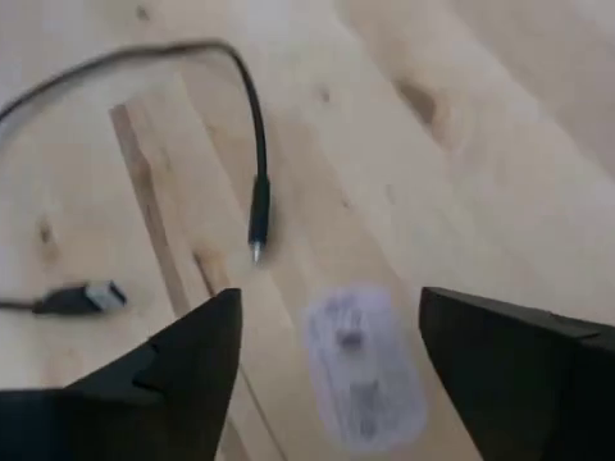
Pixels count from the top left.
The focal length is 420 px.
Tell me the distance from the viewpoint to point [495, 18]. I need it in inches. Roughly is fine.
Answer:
8
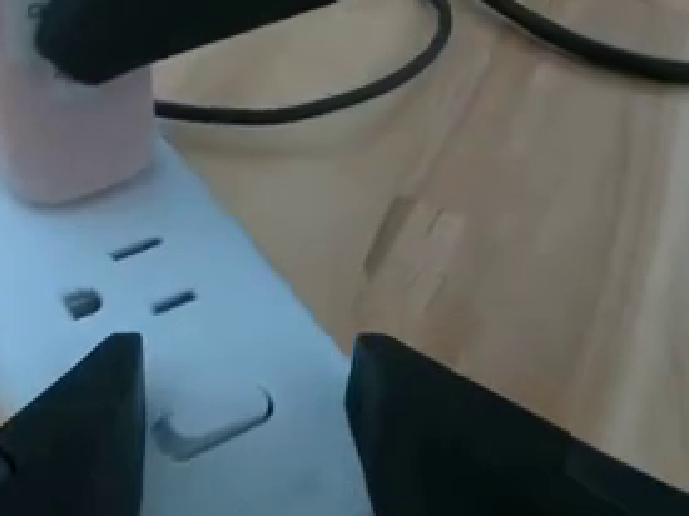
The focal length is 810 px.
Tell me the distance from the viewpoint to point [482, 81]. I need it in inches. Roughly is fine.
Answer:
9
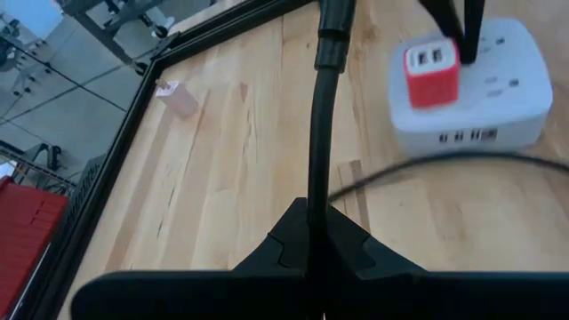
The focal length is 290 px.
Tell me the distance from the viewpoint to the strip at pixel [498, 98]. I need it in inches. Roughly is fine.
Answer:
7
